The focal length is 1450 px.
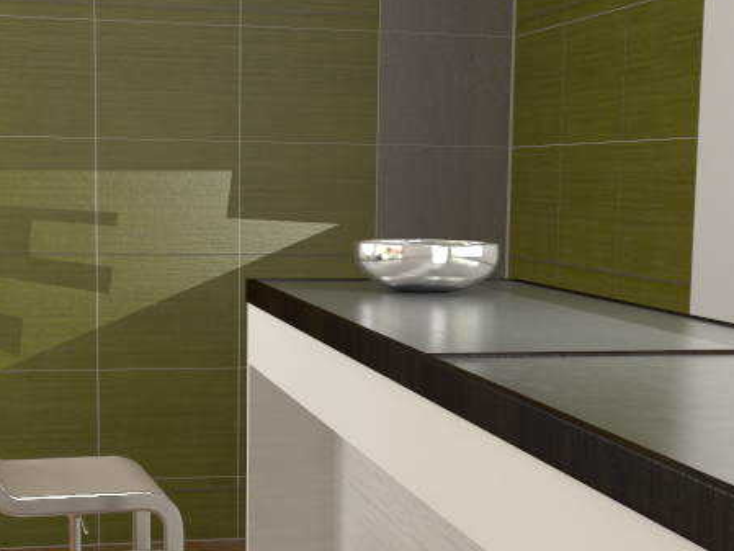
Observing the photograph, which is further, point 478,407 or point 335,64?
point 335,64

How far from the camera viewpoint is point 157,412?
17.6 ft

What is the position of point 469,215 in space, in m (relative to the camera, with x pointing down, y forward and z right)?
(-0.23, 5.60, 0.40)

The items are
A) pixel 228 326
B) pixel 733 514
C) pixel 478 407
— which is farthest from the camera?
pixel 228 326

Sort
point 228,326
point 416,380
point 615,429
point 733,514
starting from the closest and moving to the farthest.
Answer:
point 733,514
point 615,429
point 416,380
point 228,326

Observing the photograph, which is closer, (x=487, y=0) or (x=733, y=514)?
(x=733, y=514)

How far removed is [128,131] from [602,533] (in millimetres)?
4153

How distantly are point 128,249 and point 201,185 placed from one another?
1.17 feet

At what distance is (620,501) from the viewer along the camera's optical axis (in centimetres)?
129

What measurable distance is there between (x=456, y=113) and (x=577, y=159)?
2.41 feet

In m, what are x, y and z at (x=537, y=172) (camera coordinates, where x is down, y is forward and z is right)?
(-0.37, 5.35, 0.62)

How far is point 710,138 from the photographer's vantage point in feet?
13.2

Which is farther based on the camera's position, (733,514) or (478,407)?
(478,407)

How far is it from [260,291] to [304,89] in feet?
7.76

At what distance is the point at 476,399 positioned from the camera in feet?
5.54

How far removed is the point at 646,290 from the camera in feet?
14.5

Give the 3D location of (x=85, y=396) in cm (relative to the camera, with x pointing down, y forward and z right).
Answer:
(44, 530, -103)

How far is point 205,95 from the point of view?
533 cm

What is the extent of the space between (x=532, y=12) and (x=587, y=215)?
3.09 ft

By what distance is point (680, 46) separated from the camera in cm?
422

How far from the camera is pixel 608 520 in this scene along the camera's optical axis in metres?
1.32

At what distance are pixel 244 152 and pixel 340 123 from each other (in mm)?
380

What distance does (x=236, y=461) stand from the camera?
17.9ft
